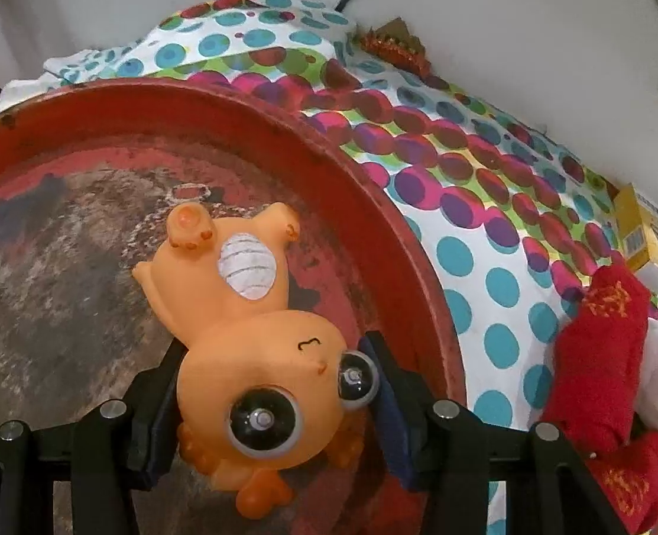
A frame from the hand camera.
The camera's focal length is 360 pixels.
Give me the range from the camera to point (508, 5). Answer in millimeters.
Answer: 207 millimetres
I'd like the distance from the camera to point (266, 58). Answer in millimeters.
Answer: 220 millimetres
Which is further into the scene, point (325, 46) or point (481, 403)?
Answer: point (325, 46)
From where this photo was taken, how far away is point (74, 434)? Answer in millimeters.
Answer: 58 millimetres
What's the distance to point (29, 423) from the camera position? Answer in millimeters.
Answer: 108 millimetres
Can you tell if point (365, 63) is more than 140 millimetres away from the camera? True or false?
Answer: true
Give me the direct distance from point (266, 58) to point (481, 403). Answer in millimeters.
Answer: 248 millimetres
